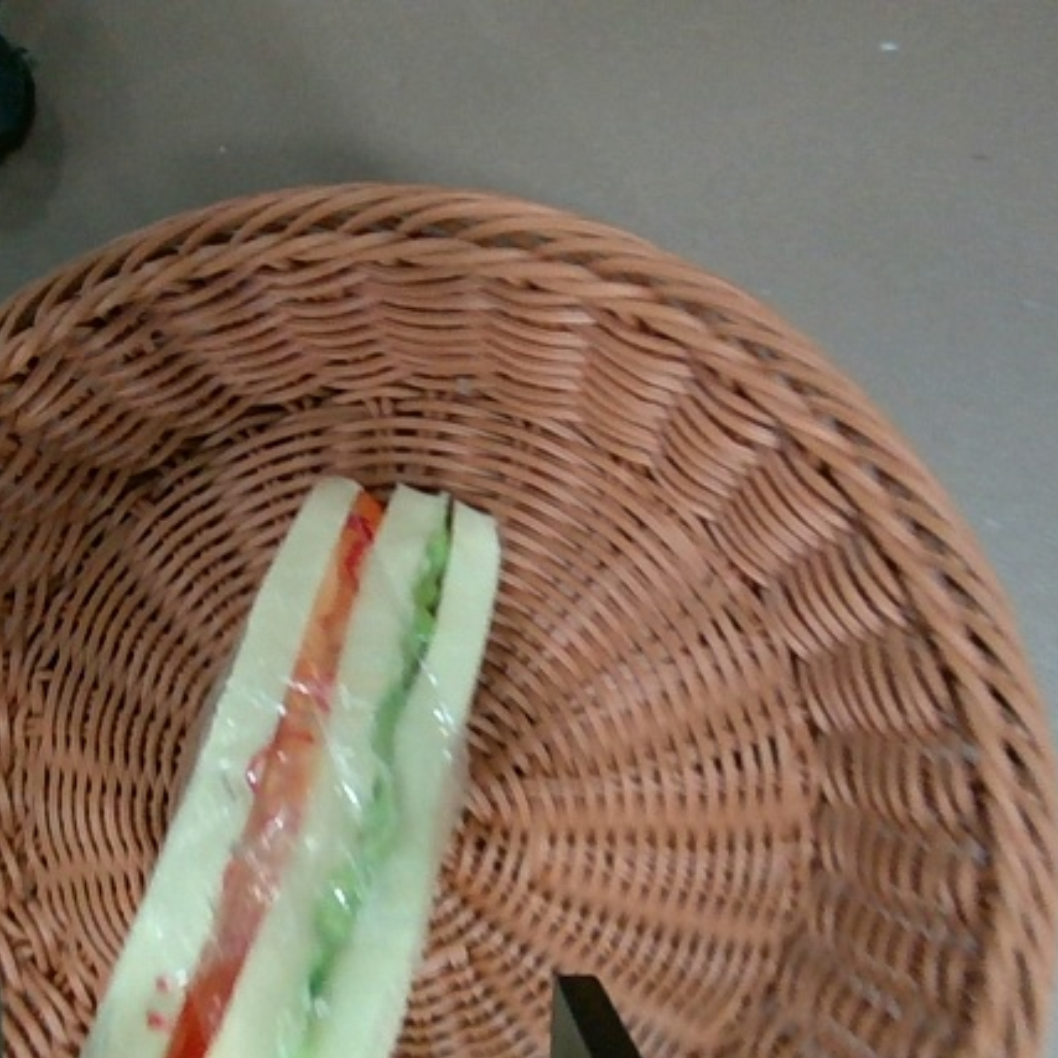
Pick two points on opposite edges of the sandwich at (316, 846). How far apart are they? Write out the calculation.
Physical span ≈ 5.0 cm
Edge pixels: (184, 797), (433, 890)
Span in the image = √((433 − 184)² + (890 − 797)²) = 266 px
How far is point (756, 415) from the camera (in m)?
0.19
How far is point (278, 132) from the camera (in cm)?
24.8
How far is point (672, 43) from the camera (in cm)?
22.8
